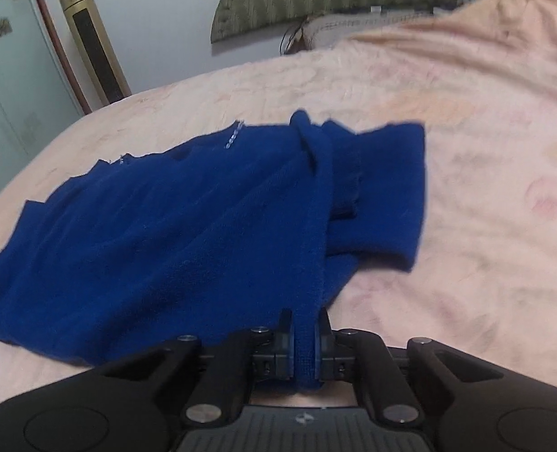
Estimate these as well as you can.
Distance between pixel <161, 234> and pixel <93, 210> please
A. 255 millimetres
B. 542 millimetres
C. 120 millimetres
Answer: C
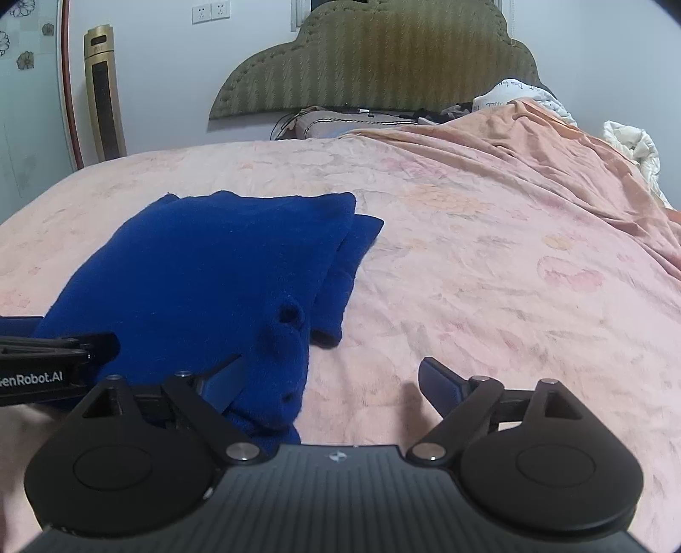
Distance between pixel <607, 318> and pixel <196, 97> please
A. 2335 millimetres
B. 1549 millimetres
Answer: B
